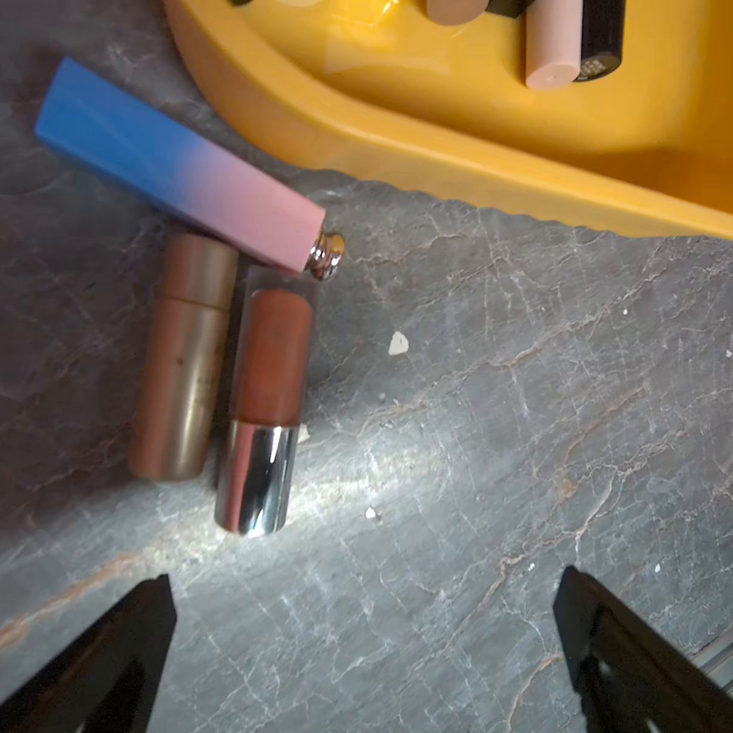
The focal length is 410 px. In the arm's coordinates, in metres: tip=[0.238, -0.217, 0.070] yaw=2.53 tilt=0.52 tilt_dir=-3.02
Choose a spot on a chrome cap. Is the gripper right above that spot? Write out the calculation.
Chrome cap: pixel (260, 479)
Going straight down, the gripper lands at: (299, 489)
Error right in the picture ≈ -0.017 m
Error up in the picture ≈ 0.014 m
Picture right, in the arm's axes = (cos(yaw), sin(yaw)) = (cos(2.53), sin(2.53)) = (-0.819, 0.574)
Picture up, in the arm's axes = (-sin(yaw), cos(yaw)) = (-0.574, -0.819)
Move = error right × picture right + error up × picture up = -0.017 × (-0.819, 0.574) + 0.014 × (-0.574, -0.819) = (0.006, -0.021) m
Goal = tip + move = (0.238, -0.217) + (0.006, -0.021) = (0.244, -0.238) m
Distance to move = √(0.006² + (-0.021)²) = 0.022 m
Lined up (within 0.02 m)? 0.022 ≥ 0.02, so no
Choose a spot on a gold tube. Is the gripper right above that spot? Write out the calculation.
Gold tube: pixel (183, 361)
Going straight down, the gripper lands at: (299, 489)
Error right in the picture ≈ -0.036 m
Error up in the picture ≈ 0.048 m
Picture right, in the arm's axes = (cos(yaw), sin(yaw)) = (cos(2.53), sin(2.53)) = (-0.819, 0.574)
Picture up, in the arm's axes = (-sin(yaw), cos(yaw)) = (-0.574, -0.819)
Move = error right × picture right + error up × picture up = -0.036 × (-0.819, 0.574) + 0.048 × (-0.574, -0.819) = (0.002, -0.060) m
Goal = tip + move = (0.238, -0.217) + (0.002, -0.060) = (0.240, -0.277) m
Distance to move = √(0.002² + (-0.060)²) = 0.060 m
Lined up (within 0.02 m)? 0.060 ≥ 0.02, so no
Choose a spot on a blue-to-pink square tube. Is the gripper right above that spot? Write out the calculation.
Blue-to-pink square tube: pixel (180, 169)
Going straight down, the gripper lands at: (299, 489)
Error right in the picture ≈ -0.034 m
Error up in the picture ≈ 0.096 m
Picture right, in the arm's axes = (cos(yaw), sin(yaw)) = (cos(2.53), sin(2.53)) = (-0.819, 0.574)
Picture up, in the arm's axes = (-sin(yaw), cos(yaw)) = (-0.574, -0.819)
Move = error right × picture right + error up × picture up = -0.034 × (-0.819, 0.574) + 0.096 × (-0.574, -0.819) = (-0.027, -0.098) m
Goal = tip + move = (0.238, -0.217) + (-0.027, -0.098) = (0.211, -0.315) m
Distance to move = √((-0.027)² + (-0.098)²) = 0.102 m
Lined up (within 0.02 m)? 0.102 ≥ 0.02, so no
